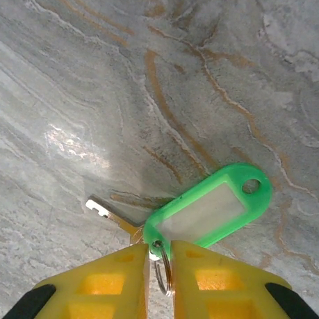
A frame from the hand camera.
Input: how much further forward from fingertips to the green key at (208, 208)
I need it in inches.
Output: 0.3in from the fingertips.
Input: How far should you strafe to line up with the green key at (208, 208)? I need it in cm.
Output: Close to 1.7cm to the right.
